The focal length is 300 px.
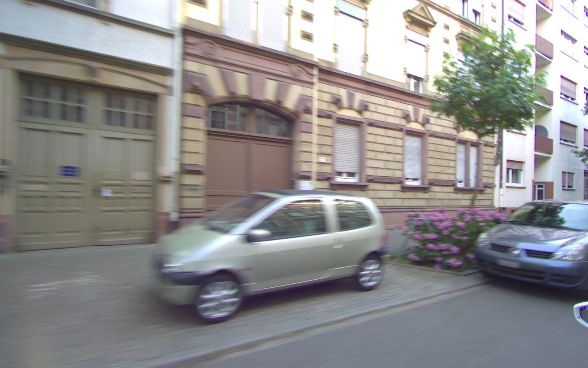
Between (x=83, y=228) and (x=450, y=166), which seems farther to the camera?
(x=450, y=166)

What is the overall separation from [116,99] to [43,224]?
342 centimetres

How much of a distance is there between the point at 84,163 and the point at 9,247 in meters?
2.03

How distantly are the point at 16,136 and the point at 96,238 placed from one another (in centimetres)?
244

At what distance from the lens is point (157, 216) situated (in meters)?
7.06

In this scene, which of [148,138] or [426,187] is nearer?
[148,138]

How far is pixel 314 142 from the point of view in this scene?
9.41 meters

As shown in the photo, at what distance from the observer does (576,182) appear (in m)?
20.4

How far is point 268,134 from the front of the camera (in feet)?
35.3

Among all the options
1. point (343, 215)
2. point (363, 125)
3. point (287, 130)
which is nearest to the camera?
point (343, 215)

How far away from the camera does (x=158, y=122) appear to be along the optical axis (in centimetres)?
714

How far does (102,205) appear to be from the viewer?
22.2 feet

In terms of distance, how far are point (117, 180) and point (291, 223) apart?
4.77m

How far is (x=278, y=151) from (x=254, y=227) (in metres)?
5.50

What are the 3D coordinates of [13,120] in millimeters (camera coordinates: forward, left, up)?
(5920, 5548, 1244)

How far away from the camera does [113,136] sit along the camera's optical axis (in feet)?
22.6

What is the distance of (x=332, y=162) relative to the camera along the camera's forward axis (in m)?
9.96

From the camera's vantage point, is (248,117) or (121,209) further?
(248,117)

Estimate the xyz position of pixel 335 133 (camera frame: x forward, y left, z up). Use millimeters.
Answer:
(10046, -1322, 1697)

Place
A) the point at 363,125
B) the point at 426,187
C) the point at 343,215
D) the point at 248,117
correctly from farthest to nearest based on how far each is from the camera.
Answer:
1. the point at 426,187
2. the point at 363,125
3. the point at 248,117
4. the point at 343,215

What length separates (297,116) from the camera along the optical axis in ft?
29.5

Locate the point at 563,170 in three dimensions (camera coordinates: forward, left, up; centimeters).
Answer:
(1942, -1724, 98)

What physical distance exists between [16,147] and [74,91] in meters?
2.03
